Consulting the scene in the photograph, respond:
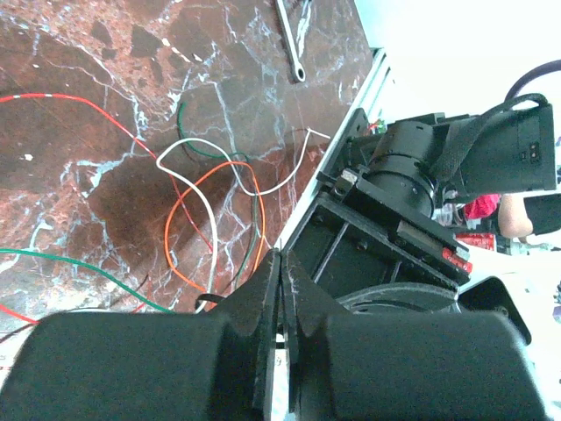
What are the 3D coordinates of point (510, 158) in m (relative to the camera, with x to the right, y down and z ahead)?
(0.142, -0.033, 0.211)

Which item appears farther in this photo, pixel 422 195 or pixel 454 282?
pixel 422 195

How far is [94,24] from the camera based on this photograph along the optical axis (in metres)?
0.23

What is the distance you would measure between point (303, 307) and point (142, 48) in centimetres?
25.2

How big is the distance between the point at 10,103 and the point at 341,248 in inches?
8.03

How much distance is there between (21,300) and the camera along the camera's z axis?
0.19 m

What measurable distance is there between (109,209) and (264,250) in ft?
0.55

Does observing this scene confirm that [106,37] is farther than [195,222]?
No

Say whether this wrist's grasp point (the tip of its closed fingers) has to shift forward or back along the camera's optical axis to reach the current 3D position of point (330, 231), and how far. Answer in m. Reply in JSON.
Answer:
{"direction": "forward", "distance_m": 0.056}

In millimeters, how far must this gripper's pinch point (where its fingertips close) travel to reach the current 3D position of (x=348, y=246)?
71

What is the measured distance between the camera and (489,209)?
844mm

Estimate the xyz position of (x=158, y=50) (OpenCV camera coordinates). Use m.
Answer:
(-0.097, -0.126, 0.267)

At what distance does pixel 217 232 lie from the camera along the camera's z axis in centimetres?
30.8

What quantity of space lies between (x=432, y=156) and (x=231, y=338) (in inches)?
9.75

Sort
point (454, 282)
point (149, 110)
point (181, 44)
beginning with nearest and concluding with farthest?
1. point (454, 282)
2. point (149, 110)
3. point (181, 44)

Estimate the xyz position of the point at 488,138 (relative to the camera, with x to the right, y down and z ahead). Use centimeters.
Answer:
(13.3, -4.7, 21.8)

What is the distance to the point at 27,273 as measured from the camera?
192 millimetres

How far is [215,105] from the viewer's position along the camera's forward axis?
31.3 centimetres

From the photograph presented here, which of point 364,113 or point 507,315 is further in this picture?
point 364,113

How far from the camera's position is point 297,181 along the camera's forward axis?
41.3 centimetres

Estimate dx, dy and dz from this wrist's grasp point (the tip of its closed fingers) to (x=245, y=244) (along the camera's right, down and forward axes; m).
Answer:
(-0.029, 0.014, 0.186)

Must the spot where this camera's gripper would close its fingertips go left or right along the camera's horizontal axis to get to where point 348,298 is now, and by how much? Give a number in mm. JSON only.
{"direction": "right", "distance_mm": 42}

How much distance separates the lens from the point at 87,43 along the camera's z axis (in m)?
0.22

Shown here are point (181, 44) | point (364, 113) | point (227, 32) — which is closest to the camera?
point (181, 44)

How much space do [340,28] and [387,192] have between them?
0.41 m

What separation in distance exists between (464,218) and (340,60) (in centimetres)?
53.9

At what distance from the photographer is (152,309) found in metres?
0.25
